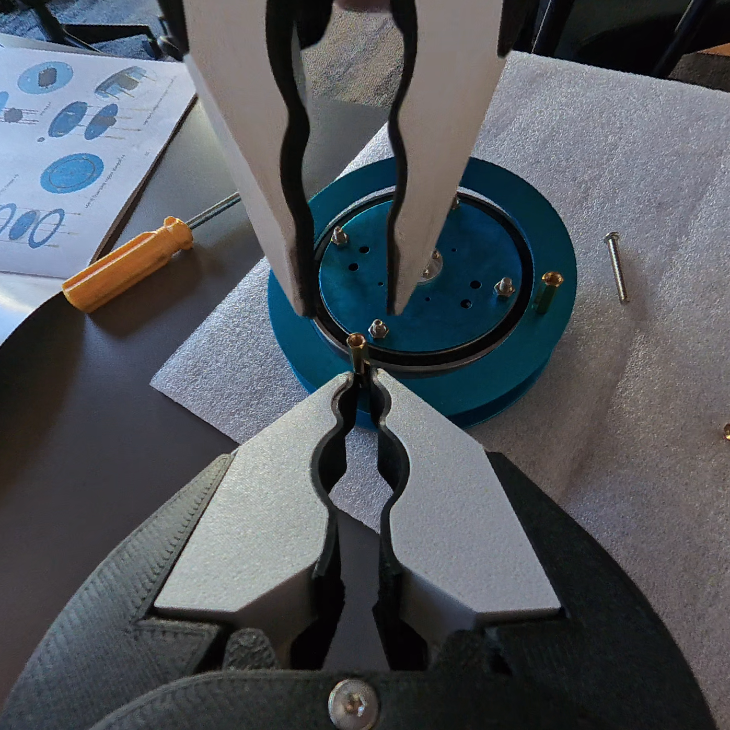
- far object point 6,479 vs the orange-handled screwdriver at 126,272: orange-handled screwdriver at 126,272
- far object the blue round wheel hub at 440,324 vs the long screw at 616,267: long screw
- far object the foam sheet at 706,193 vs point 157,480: foam sheet at 706,193
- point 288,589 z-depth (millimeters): 64
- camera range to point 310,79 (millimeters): 1706
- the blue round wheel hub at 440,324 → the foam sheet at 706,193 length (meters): 0.158
